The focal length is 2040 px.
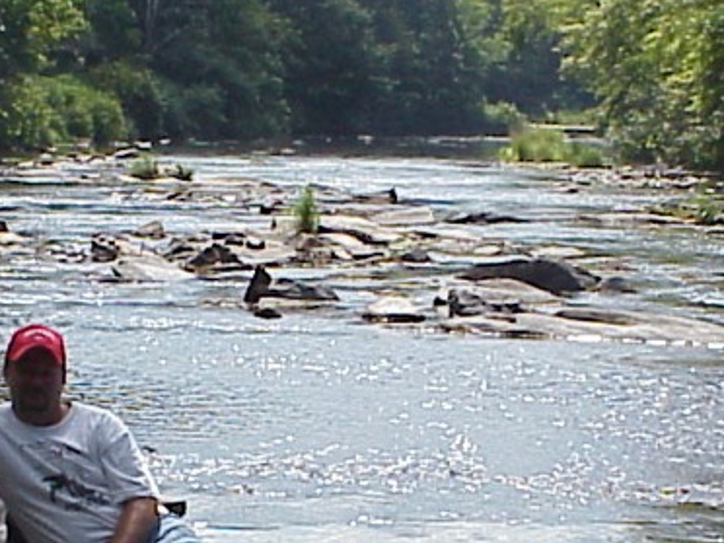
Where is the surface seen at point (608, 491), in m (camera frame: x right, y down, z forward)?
(1.31, 1.17, 10.84)

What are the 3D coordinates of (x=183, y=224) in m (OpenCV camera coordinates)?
(-2.60, -0.68, 29.84)

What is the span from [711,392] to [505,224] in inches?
651

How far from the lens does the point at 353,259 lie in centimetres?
2483

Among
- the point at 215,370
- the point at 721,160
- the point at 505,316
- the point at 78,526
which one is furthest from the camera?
the point at 721,160

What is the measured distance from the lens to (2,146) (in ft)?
187

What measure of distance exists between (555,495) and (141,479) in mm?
4314

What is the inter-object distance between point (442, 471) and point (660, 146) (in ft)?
142

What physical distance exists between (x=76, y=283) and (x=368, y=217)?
1053cm

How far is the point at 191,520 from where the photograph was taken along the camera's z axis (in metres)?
9.72

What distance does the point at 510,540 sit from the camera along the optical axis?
378 inches

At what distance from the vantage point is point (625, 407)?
44.8 ft

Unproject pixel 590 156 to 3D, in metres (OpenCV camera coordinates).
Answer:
(6.22, -3.11, 56.11)

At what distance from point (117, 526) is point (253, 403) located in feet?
22.5

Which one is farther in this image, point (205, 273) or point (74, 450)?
point (205, 273)

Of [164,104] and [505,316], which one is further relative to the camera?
[164,104]

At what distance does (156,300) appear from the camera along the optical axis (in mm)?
19961

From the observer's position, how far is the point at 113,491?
6.79m

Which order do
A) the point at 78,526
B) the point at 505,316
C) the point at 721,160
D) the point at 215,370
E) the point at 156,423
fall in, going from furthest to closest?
1. the point at 721,160
2. the point at 505,316
3. the point at 215,370
4. the point at 156,423
5. the point at 78,526

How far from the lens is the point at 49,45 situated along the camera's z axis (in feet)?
215

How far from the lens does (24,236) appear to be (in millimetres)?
26759

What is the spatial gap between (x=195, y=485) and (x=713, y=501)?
8.85ft

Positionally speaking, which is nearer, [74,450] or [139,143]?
[74,450]
